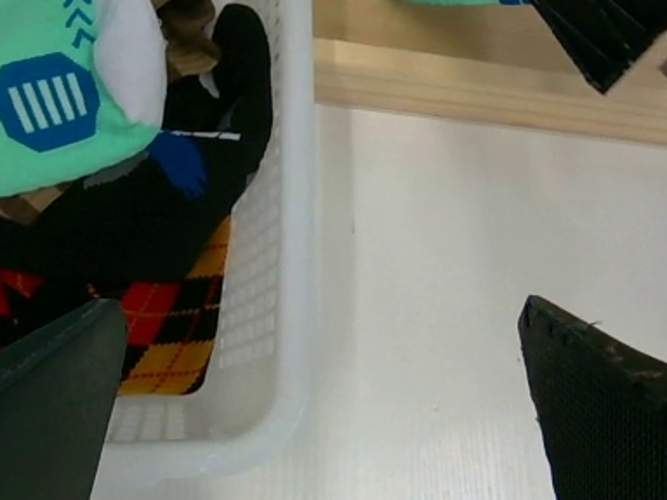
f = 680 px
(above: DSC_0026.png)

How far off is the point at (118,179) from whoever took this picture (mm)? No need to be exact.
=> 338 mm
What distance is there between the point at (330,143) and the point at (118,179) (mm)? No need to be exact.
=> 145 mm
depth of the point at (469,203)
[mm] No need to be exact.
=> 440 mm
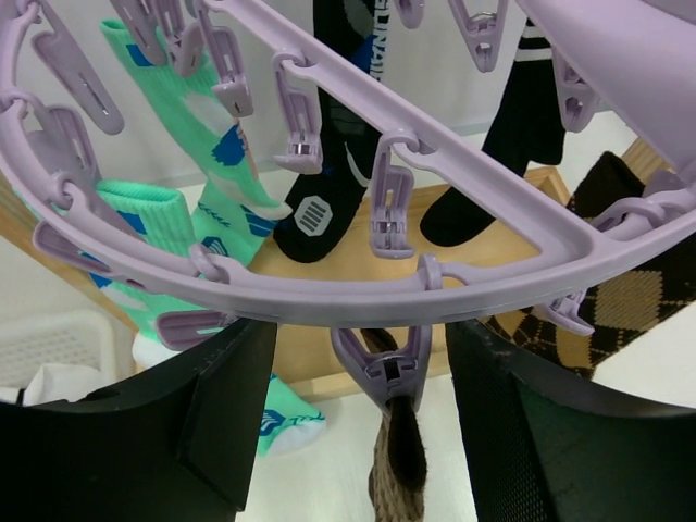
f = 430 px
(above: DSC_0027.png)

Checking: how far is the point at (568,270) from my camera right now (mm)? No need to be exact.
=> 101 mm
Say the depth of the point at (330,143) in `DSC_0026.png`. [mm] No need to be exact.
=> 431 mm
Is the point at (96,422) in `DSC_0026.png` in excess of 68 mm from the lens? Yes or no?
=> Yes
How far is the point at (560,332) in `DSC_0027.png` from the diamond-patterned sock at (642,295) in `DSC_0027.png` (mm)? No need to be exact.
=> 70 mm
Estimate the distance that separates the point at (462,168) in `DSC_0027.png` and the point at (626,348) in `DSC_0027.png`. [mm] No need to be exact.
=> 520 mm
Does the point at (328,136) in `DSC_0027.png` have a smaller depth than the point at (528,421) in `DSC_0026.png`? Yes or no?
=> No
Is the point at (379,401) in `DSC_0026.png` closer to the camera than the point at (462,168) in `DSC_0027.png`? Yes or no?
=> No
